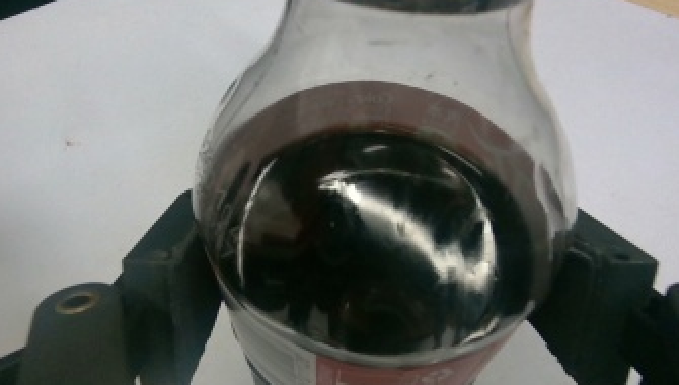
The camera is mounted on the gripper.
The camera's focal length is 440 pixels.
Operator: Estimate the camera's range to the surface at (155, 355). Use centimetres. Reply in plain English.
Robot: Looking through the camera, the surface at (155, 355) is about 7 centimetres away.
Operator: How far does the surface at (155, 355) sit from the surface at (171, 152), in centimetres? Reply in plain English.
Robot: The surface at (155, 355) lies at a distance from the surface at (171, 152) of about 23 centimetres.
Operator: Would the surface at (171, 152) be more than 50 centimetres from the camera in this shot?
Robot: No
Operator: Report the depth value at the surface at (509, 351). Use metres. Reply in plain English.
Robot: The camera sees the surface at (509, 351) at a depth of 0.20 metres.
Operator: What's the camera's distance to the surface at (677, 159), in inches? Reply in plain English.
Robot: Measured from the camera, the surface at (677, 159) is 11 inches away.
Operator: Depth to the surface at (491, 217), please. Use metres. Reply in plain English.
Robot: The camera sees the surface at (491, 217) at a depth of 0.07 metres.
